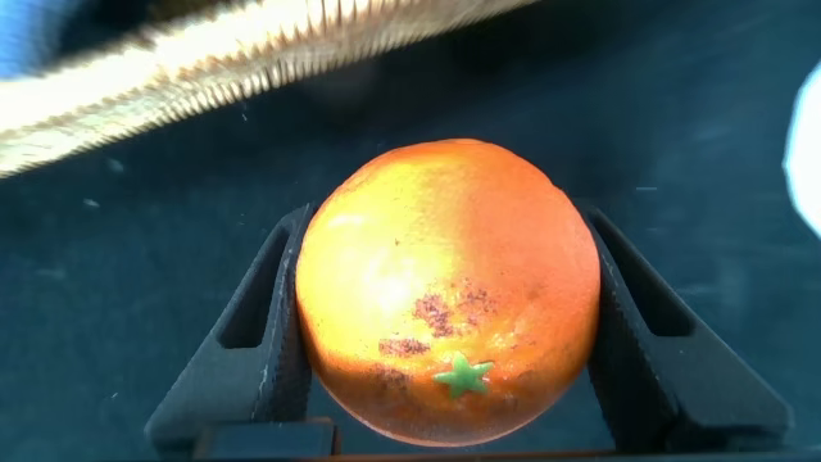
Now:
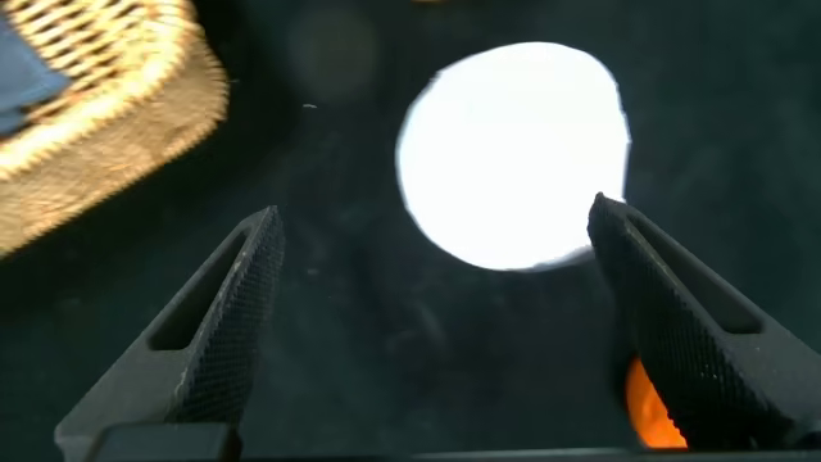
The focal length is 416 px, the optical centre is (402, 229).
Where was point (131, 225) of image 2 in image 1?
[474, 72]
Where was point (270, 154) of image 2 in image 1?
[656, 30]
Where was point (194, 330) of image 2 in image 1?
on the gripper
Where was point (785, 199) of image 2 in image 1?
out of view
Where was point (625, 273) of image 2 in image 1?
on the gripper
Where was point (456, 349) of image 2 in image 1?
[742, 323]
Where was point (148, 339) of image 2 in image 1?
on the gripper
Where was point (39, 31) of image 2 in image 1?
out of view
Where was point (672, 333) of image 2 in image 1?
on the gripper
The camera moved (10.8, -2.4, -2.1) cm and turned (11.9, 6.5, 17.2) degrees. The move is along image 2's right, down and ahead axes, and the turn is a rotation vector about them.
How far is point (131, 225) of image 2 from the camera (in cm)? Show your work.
Same point in image 1: (474, 72)
Lens distortion: small
Without the rotation = (474, 72) rotated by (-11.9, -6.5, -17.2) degrees = (390, 158)
Shift in x = 390 - 131 = 259 px
Pixels from centre = 390 - 402 = -12 px
Depth = (focal length · move right - pixels from centre · move ahead) / shift = (416 · 10.8 - (-12) · (-2.1)) / 259 = (4492.8 - 25.2) / 259 = 4467.6 / 259 = 17.2 cm
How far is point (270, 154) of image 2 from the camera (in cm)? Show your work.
Same point in image 1: (656, 30)
Lens distortion: small
Without the rotation = (656, 30) rotated by (-11.9, -6.5, -17.2) degrees = (530, 84)
Shift in x = 530 - 270 = 260 px
Pixels from centre = 530 - 402 = 128 px
Depth = (focal length · move right - pixels from centre · move ahead) / shift = (416 · 10.8 - 128 · (-2.1)) / 260 = (4492.8 - (-268.8)) / 260 = 4761.6 / 260 = 18.3 cm
